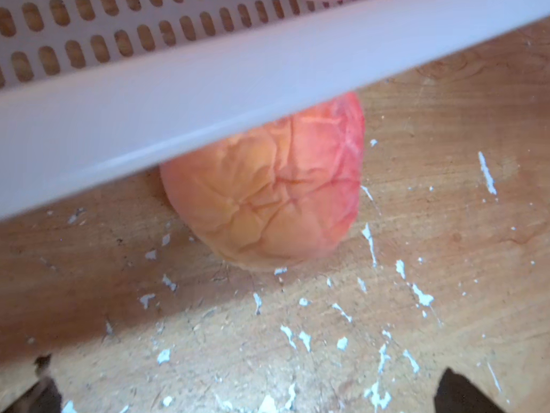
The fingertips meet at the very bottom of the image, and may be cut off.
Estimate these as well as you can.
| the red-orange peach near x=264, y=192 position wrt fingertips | 1 centimetre to the right, then 4 centimetres up, then 3 centimetres forward |
